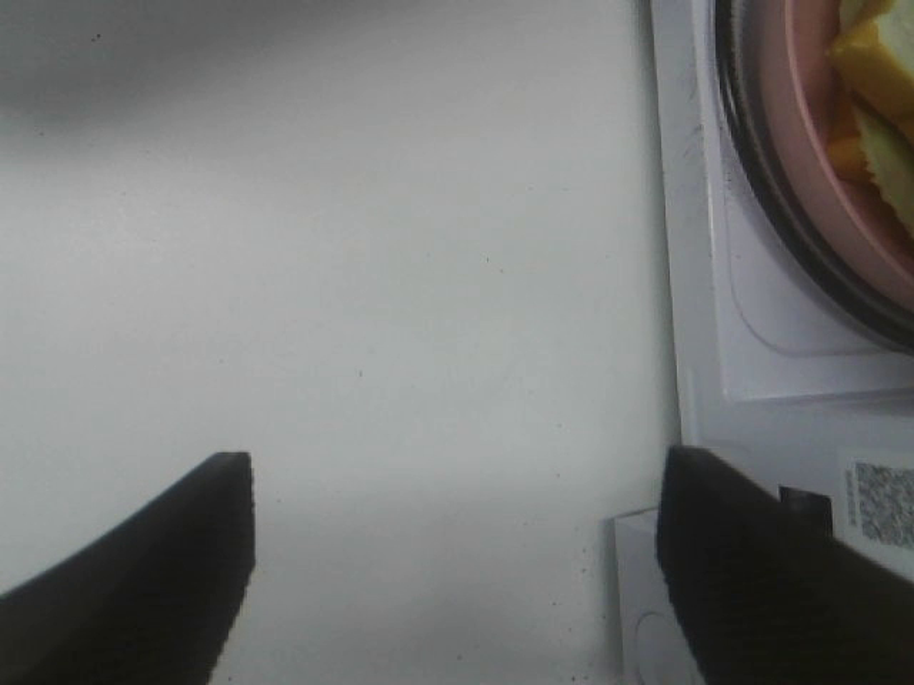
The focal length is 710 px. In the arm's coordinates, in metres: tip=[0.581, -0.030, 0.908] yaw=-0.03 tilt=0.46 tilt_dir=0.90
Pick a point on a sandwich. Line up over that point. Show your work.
Sandwich: pixel (873, 57)
Going straight down, the gripper lands at: (327, 395)
Gap right in the picture ≈ 0.176 m
Gap up in the picture ≈ 0.121 m
Picture right, in the arm's axes = (cos(yaw), sin(yaw)) = (cos(-0.03), sin(-0.03)) = (1.000, -0.030)
Picture up, in the arm's axes = (-sin(yaw), cos(yaw)) = (0.030, 1.000)
Move = gap right × picture right + gap up × picture up = 0.176 × (1.000, -0.030) + 0.121 × (0.030, 1.000) = (0.180, 0.116) m
Goal = tip + move = (0.581, -0.030) + (0.180, 0.116) = (0.761, 0.086) m
Length of the move = √(0.180² + 0.116²) = 0.214 m
Lined up before the move (within 0.02 m)? 0.214 ≥ 0.02, so no
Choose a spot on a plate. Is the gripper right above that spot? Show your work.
Plate: pixel (814, 144)
Going straight down, the gripper lands at: (327, 395)
Gap right in the picture ≈ 0.162 m
Gap up in the picture ≈ 0.093 m
Picture right, in the arm's axes = (cos(yaw), sin(yaw)) = (cos(-0.03), sin(-0.03)) = (1.000, -0.030)
Picture up, in the arm's axes = (-sin(yaw), cos(yaw)) = (0.030, 1.000)
Move = gap right × picture right + gap up × picture up = 0.162 × (1.000, -0.030) + 0.093 × (0.030, 1.000) = (0.165, 0.088) m
Goal = tip + move = (0.581, -0.030) + (0.165, 0.088) = (0.746, 0.058) m
Length of the move = √(0.165² + 0.088²) = 0.187 m
Lined up (within 0.02 m)? 0.187 ≥ 0.02, so no
